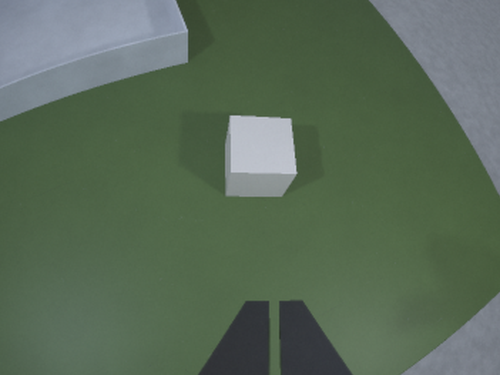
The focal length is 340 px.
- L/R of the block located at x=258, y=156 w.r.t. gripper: left
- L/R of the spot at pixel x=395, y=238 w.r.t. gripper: right
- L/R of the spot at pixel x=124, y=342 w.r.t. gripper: left
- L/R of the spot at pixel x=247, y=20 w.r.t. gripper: left
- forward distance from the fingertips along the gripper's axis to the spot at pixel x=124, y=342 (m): 0.123
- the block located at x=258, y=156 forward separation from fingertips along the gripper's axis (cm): 20.7
